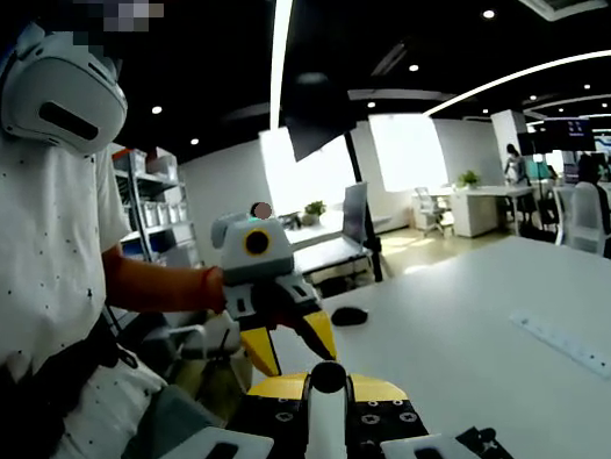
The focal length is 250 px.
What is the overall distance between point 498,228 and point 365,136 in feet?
10.310

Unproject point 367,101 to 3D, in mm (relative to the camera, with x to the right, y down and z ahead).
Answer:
(1207, -2655, 4463)

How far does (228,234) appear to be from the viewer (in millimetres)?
246

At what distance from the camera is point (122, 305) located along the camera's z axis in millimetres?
329

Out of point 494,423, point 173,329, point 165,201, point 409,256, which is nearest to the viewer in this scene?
point 494,423

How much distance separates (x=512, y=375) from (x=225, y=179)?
4.509m

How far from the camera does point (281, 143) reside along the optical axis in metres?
4.324

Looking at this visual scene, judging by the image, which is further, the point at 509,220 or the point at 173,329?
the point at 509,220

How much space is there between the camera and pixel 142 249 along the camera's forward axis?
169.0cm

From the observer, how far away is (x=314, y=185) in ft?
14.484

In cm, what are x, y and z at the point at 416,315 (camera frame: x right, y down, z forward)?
(27.9, 21.2, 54.8)

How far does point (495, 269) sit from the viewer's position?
64.3cm

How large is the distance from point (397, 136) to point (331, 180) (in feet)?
6.073

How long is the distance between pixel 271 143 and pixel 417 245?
3114mm

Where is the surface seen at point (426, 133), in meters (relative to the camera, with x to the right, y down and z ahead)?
(2.656, -2.250, 4.775)

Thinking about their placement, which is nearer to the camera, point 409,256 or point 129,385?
point 129,385

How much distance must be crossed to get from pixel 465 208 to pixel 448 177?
6.143 feet

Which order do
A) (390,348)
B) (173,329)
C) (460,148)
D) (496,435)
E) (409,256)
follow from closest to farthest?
(496,435) < (390,348) < (173,329) < (409,256) < (460,148)

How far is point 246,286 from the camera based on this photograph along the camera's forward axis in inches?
9.82

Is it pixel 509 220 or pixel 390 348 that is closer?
pixel 390 348

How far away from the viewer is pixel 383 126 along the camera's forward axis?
470.1 centimetres

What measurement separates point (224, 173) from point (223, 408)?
3.818 meters

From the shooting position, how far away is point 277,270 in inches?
10.37
